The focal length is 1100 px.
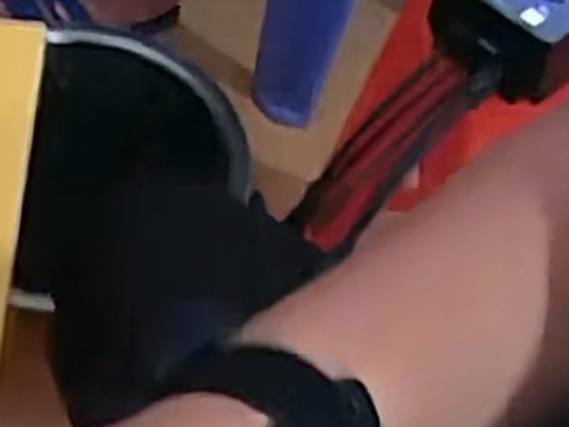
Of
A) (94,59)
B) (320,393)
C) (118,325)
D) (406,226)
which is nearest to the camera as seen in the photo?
(320,393)

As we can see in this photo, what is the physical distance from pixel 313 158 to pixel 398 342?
0.785 meters

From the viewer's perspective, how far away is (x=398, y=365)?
0.302 metres

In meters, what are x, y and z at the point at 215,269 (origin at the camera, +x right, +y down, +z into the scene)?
(-0.055, 0.045, 0.885)

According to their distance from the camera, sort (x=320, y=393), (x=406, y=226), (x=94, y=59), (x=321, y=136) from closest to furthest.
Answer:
(x=320, y=393)
(x=406, y=226)
(x=94, y=59)
(x=321, y=136)

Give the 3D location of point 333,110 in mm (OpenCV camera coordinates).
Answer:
(49, -103, 1107)

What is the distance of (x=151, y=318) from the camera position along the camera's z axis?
86.3 cm

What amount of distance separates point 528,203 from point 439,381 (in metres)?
0.060

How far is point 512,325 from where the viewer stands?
1.033 ft

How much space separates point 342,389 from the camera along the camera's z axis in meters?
0.277

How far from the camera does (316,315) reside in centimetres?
30.5

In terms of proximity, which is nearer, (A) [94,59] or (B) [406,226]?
(B) [406,226]

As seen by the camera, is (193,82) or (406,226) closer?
(406,226)

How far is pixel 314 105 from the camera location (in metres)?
1.077

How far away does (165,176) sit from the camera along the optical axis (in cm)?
90.5

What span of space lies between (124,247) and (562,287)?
58.5 centimetres

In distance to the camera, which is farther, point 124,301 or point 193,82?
point 193,82

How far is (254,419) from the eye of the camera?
264 millimetres

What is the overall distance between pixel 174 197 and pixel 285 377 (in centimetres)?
62.8

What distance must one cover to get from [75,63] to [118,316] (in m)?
0.238

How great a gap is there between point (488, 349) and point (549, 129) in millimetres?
81

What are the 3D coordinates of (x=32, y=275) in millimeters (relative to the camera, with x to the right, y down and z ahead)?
(-196, 48, 843)

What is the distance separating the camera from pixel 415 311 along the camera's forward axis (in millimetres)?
306
